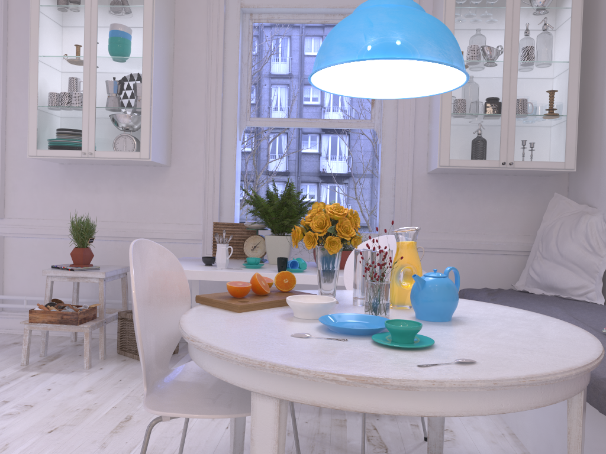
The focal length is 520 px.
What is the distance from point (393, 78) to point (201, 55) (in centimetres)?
199

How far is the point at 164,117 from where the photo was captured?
11.7 ft

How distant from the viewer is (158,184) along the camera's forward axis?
374 centimetres

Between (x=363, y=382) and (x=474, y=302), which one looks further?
(x=474, y=302)

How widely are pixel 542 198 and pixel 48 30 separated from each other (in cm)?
343

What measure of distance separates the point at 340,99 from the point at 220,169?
100 centimetres

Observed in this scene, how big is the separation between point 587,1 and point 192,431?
3.44m

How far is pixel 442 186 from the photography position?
3.60 meters

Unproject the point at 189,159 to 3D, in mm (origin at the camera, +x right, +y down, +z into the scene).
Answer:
(-807, -480, 3719)

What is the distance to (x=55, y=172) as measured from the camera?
12.4 feet

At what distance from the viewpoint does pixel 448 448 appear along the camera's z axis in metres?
2.11

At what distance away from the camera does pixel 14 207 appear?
12.5 feet

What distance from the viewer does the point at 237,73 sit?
12.2 feet

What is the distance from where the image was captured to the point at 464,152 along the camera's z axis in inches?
126

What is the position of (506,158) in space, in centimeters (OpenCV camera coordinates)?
(123, -42, 318)

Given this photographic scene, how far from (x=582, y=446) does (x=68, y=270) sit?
2.90m

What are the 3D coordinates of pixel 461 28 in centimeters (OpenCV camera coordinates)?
(96, -121, 318)

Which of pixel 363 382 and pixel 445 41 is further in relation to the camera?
pixel 445 41

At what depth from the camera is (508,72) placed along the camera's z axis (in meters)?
3.17

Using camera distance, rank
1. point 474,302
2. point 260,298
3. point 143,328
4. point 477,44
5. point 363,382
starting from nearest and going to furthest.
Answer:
point 363,382 → point 143,328 → point 260,298 → point 474,302 → point 477,44

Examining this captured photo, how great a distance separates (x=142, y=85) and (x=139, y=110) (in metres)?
0.16

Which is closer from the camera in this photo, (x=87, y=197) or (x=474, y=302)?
(x=474, y=302)

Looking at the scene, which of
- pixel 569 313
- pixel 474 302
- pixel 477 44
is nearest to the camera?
pixel 474 302
